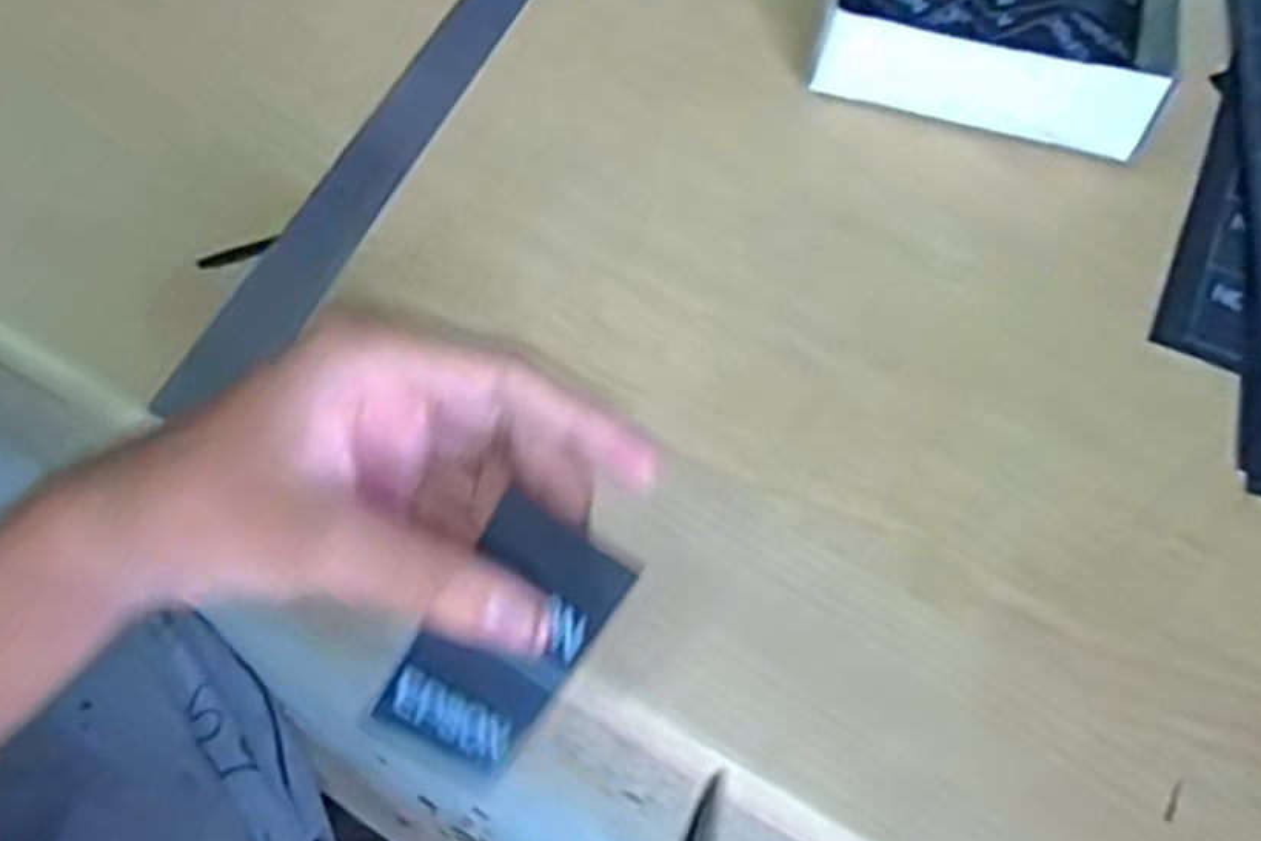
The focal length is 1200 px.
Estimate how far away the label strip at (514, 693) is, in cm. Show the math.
Edge pixels: (574, 526), (432, 751)
Real size: about 6.7 cm
Size in the image = sqrt((574 - 432)^2 + (751 - 526)^2) = 266 px
Distance = focal length * real size / size in the image = 1200 * 6.7 / 266 = 30.2 cm
